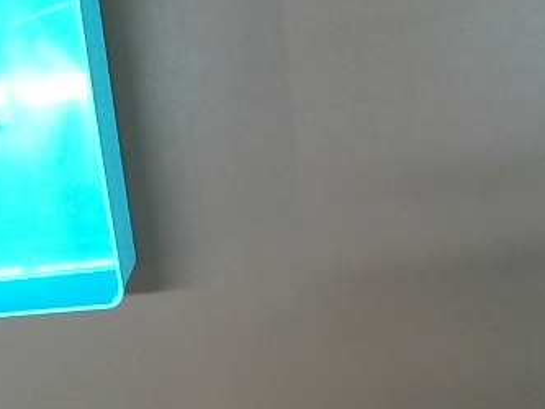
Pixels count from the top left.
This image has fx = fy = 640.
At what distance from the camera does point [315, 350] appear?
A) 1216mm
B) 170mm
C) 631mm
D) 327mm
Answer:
C
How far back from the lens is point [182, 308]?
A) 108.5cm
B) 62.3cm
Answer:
B
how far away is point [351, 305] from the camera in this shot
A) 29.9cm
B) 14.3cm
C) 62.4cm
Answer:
C
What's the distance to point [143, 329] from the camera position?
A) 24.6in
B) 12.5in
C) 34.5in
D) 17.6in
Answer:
A
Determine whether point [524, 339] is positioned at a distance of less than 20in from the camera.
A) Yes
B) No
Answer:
B
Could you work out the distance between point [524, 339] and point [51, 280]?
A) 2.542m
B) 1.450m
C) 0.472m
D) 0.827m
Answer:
C
